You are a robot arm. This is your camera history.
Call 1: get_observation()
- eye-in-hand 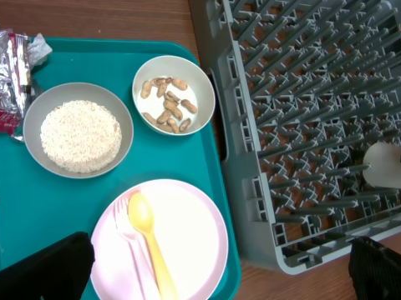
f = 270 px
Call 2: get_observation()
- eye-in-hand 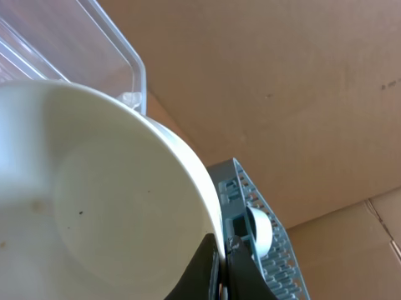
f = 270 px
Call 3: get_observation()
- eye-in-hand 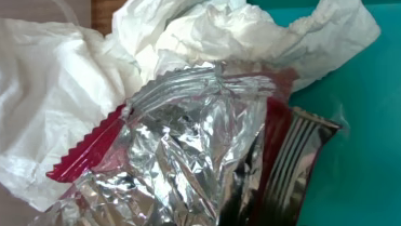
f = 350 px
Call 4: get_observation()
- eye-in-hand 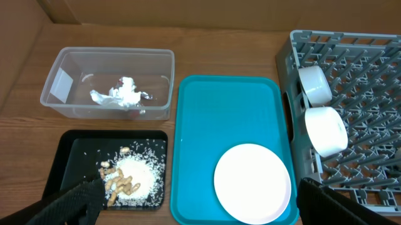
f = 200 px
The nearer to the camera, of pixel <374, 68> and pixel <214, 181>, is pixel <214, 181>.
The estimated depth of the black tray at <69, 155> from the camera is 51.8 cm.
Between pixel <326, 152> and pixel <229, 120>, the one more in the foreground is pixel <326, 152>.
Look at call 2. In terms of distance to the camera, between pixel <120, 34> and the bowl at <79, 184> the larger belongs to pixel <120, 34>.
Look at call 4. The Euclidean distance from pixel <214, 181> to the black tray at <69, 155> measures 37.5 cm.
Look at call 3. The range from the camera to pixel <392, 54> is 12.0 cm.
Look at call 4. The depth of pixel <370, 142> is 54.8 cm.
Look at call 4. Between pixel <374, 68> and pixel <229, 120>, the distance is 52.8 cm.
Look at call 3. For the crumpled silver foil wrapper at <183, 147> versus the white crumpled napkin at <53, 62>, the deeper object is the white crumpled napkin.
